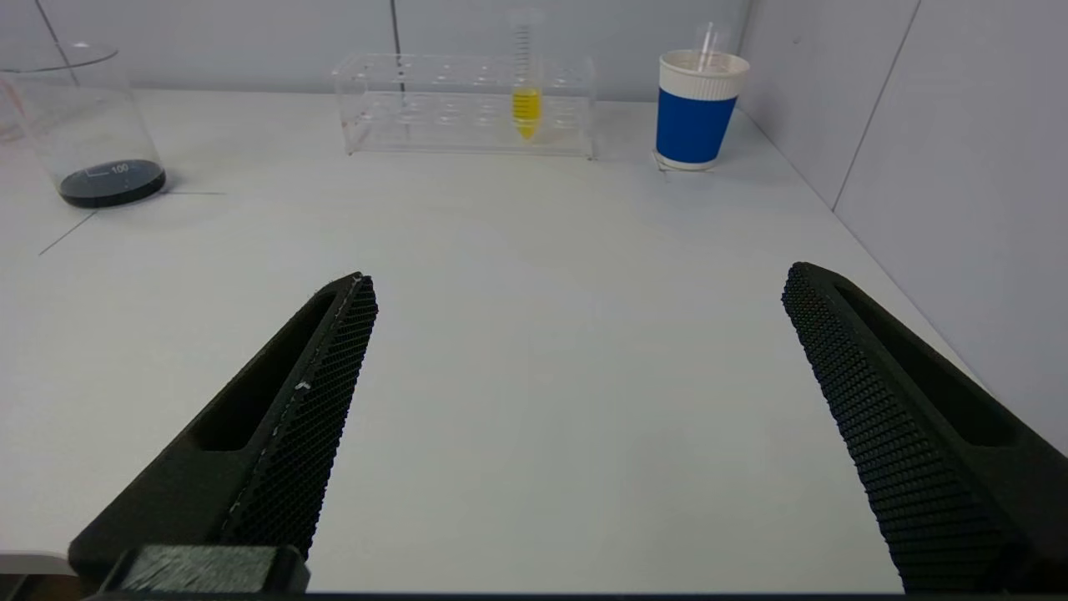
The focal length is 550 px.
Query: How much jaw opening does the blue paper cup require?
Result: Approximately 6.3 cm.
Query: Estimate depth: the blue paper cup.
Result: Approximately 45.3 cm.
